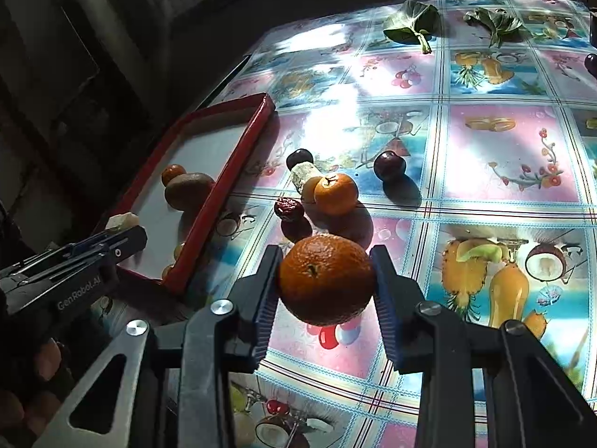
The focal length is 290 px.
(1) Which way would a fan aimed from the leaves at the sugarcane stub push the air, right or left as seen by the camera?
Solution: Left
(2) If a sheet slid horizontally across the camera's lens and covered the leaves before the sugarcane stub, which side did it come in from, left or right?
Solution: Right
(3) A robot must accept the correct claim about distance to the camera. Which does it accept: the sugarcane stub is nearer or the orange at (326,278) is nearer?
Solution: The orange is nearer
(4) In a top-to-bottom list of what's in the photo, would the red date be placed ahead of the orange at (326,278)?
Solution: Yes
